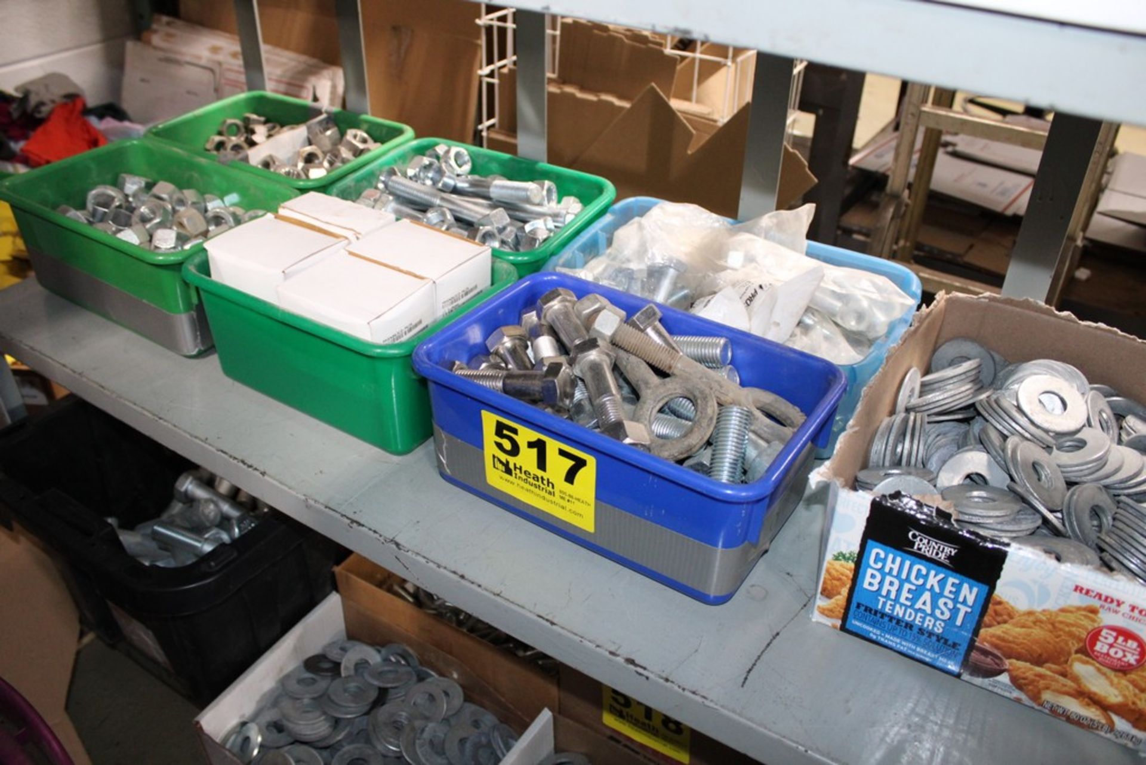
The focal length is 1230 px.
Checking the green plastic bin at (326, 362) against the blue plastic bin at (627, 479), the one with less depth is the blue plastic bin.
